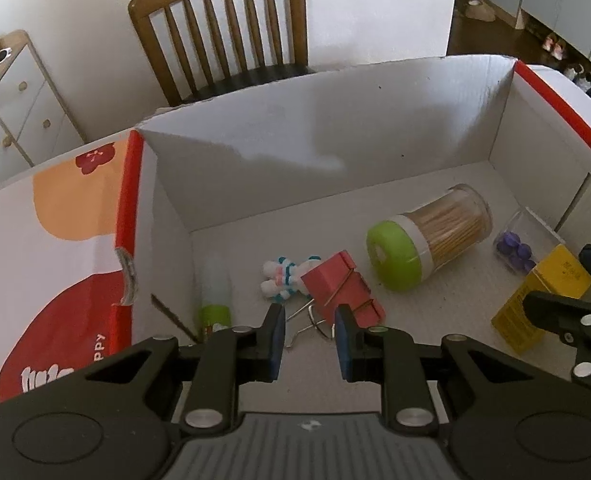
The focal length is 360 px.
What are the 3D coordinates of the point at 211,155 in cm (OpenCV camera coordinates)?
(-5.6, -5.6, 22.9)

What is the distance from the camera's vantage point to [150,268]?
0.168 m

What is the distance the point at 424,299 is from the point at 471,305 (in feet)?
0.112

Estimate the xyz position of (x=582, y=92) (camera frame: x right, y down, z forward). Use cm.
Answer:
(38.9, -19.8, 34.2)

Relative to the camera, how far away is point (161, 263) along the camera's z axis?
191mm

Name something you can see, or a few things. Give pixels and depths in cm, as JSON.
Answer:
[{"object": "green label", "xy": [215, 317], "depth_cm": 22.4}, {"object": "pink binder clip", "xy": [343, 286], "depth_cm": 21.1}, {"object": "green lid", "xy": [395, 256], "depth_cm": 20.7}]

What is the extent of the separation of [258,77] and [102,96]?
18.93 inches

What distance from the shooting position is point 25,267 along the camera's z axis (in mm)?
280

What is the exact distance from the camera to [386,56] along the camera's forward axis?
106.9 cm

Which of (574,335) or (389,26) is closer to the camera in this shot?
(574,335)

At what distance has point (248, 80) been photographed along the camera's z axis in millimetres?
946

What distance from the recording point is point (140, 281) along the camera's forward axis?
0.152m

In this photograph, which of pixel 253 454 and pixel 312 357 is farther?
pixel 312 357

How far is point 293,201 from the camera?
0.281 metres

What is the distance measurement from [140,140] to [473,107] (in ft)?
0.789

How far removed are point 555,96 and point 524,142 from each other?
0.180ft

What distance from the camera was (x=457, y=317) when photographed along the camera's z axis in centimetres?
21.9

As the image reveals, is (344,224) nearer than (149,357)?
No
